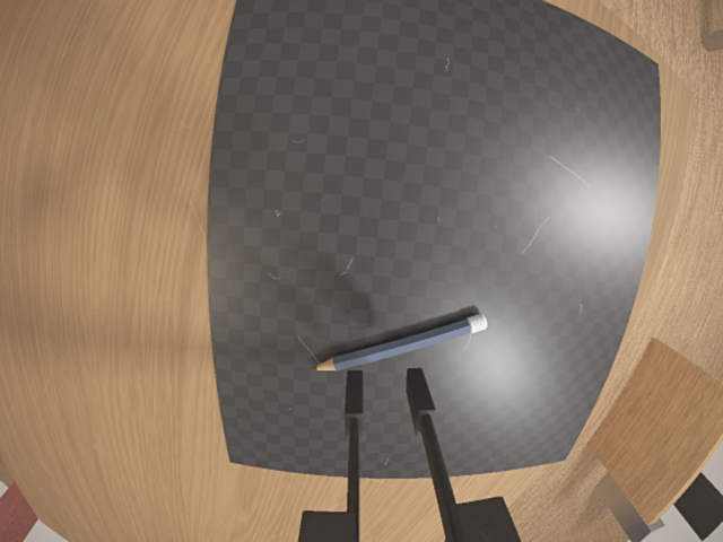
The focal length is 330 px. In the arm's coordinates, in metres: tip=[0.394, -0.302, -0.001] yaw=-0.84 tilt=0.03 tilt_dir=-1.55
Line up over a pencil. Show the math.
Pencil: at (404, 344)
Spot straight below the gripper: (380, 357)
Offset right in the picture: about 0.012 m
Offset up in the picture: about 0.008 m
Picture right, in the arm's axes = (cos(yaw), sin(yaw)) = (cos(-0.84), sin(-0.84)) = (0.667, -0.745)
Picture up, in the arm's axes = (-sin(yaw), cos(yaw)) = (0.745, 0.667)
Move = offset right * picture right + offset up * picture up = 0.012 * (0.667, -0.745) + 0.008 * (0.745, 0.667) = (0.014, -0.004) m
Goal = tip + move = (0.394, -0.302) + (0.014, -0.004) = (0.408, -0.306) m
Distance to move = sqrt(0.014^2 + (-0.004)^2) = 0.015 m
Already lined up (within 0.02 m)? 0.015 < 0.02, so yes
